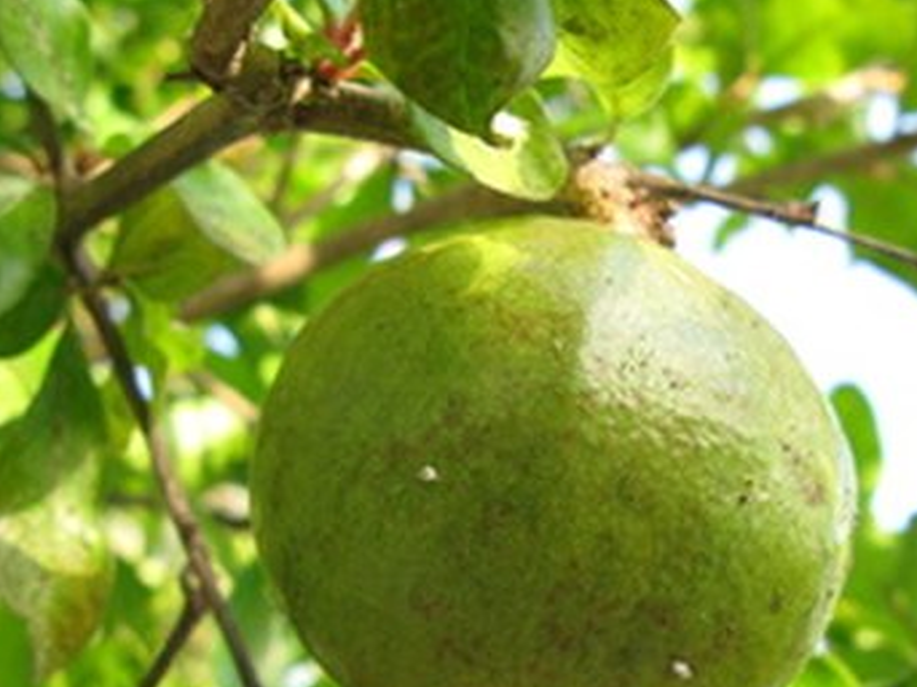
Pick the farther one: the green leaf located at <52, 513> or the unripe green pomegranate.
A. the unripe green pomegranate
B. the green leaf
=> B.
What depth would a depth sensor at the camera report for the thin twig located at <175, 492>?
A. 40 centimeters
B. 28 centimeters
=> A.
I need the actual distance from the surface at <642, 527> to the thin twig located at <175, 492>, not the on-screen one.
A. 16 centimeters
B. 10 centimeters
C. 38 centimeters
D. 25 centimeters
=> B.
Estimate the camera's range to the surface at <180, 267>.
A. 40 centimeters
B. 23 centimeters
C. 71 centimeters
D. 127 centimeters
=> A.
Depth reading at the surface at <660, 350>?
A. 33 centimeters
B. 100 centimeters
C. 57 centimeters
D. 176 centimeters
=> A.
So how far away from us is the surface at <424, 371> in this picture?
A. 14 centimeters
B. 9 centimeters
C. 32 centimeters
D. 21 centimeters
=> C.
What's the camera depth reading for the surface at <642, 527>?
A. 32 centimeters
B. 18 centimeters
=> A.
